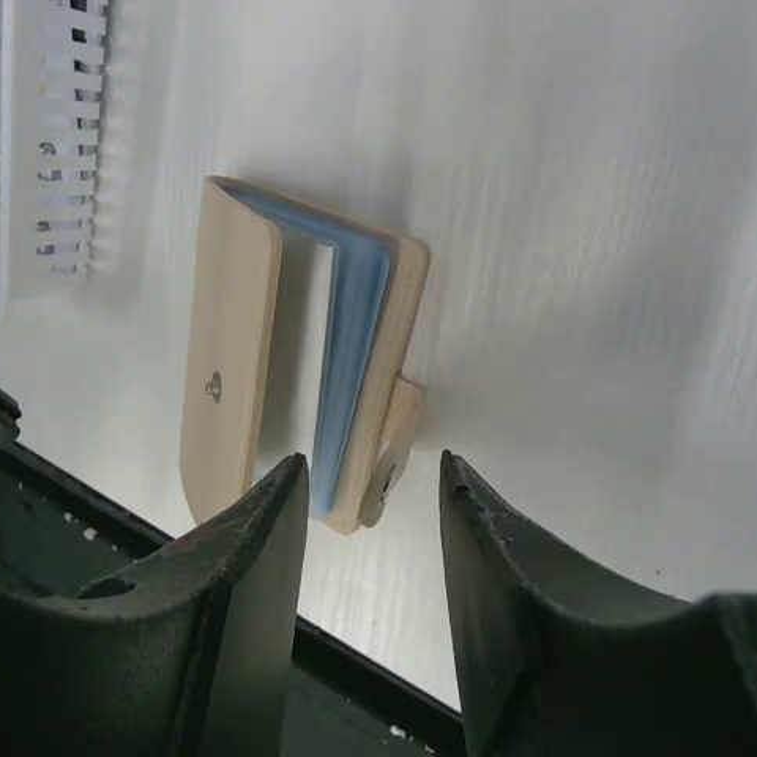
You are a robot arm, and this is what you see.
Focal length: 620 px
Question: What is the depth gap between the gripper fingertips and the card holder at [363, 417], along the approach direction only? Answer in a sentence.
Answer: The gripper's remaining advance to be level with the card holder at [363, 417] is 25 millimeters.

